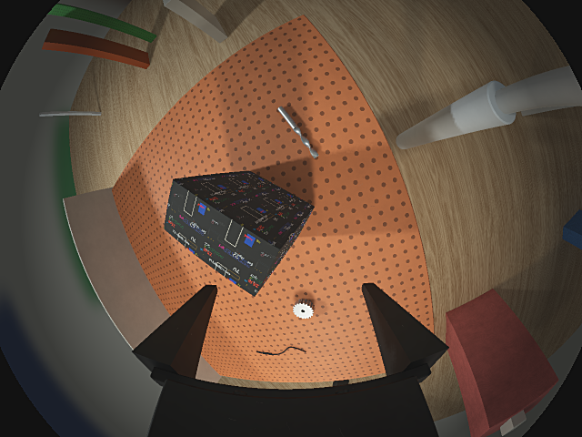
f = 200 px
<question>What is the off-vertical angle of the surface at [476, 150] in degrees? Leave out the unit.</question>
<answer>90</answer>
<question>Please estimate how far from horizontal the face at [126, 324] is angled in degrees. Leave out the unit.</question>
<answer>90</answer>
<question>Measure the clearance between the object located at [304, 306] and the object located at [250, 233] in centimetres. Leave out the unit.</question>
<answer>14</answer>
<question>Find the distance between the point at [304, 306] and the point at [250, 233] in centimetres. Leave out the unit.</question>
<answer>28</answer>
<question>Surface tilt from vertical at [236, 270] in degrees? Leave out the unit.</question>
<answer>90</answer>
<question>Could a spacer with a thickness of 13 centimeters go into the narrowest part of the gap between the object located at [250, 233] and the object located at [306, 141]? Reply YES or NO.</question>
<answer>NO</answer>
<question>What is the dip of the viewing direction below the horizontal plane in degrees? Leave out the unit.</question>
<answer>68</answer>
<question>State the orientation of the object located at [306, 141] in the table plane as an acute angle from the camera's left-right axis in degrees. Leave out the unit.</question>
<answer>54</answer>
